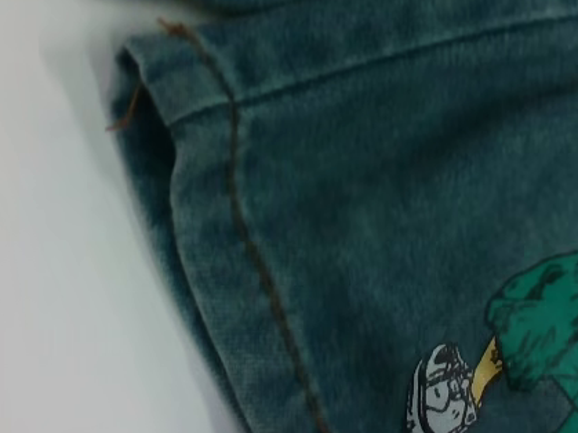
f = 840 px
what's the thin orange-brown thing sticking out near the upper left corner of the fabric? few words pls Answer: loose end of thread
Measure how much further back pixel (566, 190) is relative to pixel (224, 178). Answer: About 45 millimeters.
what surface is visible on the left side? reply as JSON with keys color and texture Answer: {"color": "white", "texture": "smooth"}
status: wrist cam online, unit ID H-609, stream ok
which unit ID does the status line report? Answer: The reported unit ID is H-609.
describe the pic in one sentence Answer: A close-up of a blue denim garment with brown stitching along its edge and a green and grey printed graphic at the lower right, on a white surface.
